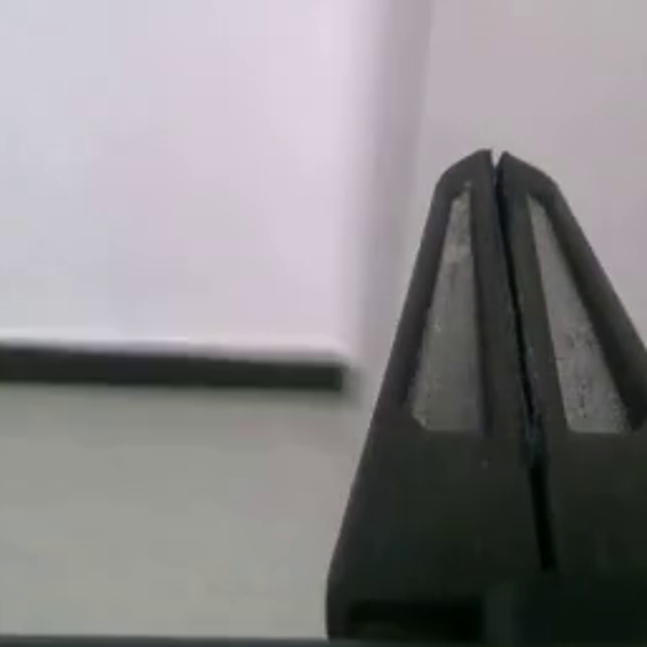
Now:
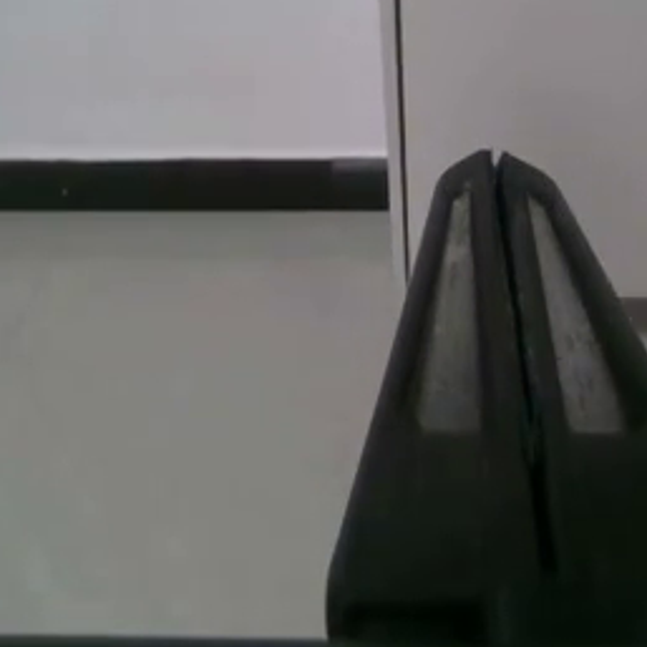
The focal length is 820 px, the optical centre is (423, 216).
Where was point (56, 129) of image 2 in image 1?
[35, 315]
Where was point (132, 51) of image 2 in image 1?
[116, 258]
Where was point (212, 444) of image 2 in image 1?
[175, 629]
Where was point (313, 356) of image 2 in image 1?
[266, 540]
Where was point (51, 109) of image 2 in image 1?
[33, 299]
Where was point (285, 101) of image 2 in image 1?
[251, 303]
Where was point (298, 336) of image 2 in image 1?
[253, 519]
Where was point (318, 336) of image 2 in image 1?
[271, 520]
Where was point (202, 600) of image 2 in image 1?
out of view
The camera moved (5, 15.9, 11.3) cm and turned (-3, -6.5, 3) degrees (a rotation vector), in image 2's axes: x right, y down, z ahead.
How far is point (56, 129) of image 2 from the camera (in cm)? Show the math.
Same point in image 1: (35, 315)
Lens distortion: small
Corrected for the turn = (35, 315) rotated by (3, 6.5, -3) degrees = (149, 285)
Disparity in y = 285 − 129 = 156 px
Pixels from centre = 285 − 216 = 69 px
Depth = (focal length × move down − pixels from centre × move ahead) ÷ disparity = (820 × 15.9 − 69 × 11.3) ÷ 156 = (13038 − 779.7) ÷ 156 = 12258.3 ÷ 156 = 78.6 cm
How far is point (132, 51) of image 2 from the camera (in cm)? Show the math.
Same point in image 1: (116, 258)
Lens distortion: small
Corrected for the turn = (116, 258) rotated by (3, 6.5, -3) degrees = (220, 227)
Disparity in y = 227 − 51 = 176 px
Pixels from centre = 227 − 216 = 11 px
Depth = (focal length × move down − pixels from centre × move ahead) ÷ disparity = (820 × 15.9 − 11 × 11.3) ÷ 176 = (13038 − 124.3) ÷ 176 = 12913.7 ÷ 176 = 73.4 cm
